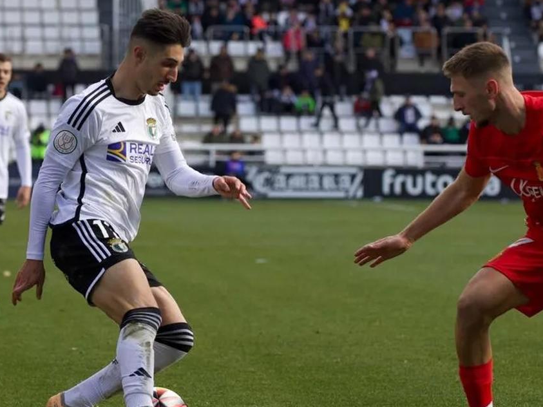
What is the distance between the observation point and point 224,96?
33.5 meters

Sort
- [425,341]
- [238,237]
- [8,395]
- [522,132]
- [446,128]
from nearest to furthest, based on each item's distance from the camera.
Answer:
[522,132] → [8,395] → [425,341] → [238,237] → [446,128]

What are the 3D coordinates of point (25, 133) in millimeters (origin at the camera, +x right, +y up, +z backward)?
(-2276, 647, -12395)

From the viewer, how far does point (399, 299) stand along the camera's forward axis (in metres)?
13.0

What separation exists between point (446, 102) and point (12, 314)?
84.3 feet

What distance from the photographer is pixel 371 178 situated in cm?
3149

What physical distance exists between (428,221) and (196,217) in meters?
18.7

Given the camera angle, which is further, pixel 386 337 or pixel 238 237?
pixel 238 237

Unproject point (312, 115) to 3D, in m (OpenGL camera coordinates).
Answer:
(1.09, 2.32, -35.24)

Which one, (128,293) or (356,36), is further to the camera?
(356,36)

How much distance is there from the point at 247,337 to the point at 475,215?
15.9m

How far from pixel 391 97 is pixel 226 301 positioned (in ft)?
79.1

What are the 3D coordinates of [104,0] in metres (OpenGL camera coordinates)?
(-4.84, 5.90, -38.79)

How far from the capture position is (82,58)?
36295 mm

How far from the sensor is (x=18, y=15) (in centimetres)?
3728

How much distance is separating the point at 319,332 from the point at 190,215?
15.1 metres

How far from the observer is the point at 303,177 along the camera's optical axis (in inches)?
1227

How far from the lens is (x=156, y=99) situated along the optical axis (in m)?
6.67

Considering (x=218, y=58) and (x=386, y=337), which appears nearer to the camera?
(x=386, y=337)

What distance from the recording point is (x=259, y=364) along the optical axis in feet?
29.9

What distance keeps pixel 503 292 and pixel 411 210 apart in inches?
815

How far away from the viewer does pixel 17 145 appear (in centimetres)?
1245

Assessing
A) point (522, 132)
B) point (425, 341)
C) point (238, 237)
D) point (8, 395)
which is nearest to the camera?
point (522, 132)
